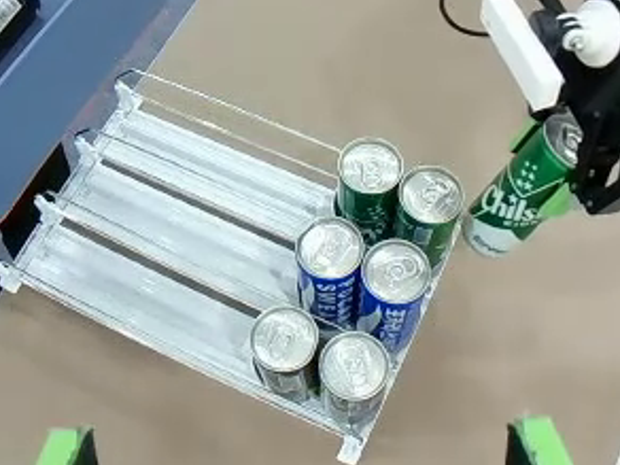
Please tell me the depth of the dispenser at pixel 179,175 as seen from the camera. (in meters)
roughly 0.755 m
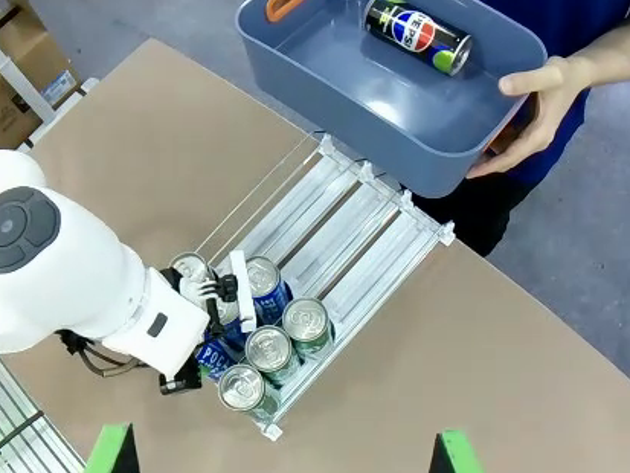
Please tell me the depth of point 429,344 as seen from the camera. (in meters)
roughly 0.720 m
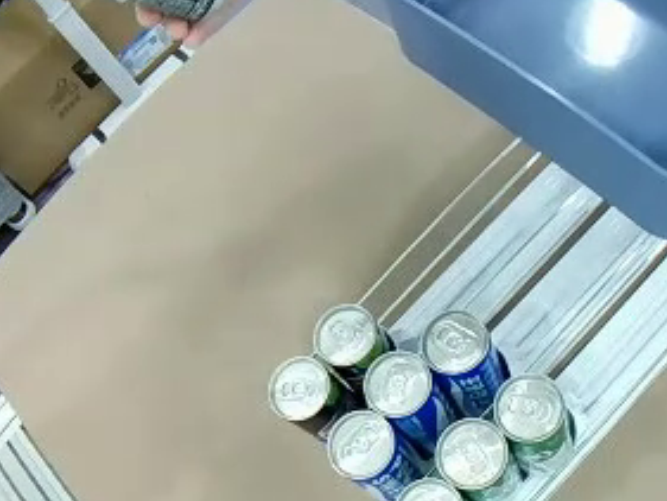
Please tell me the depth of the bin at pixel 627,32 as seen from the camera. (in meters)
roughly 0.575 m
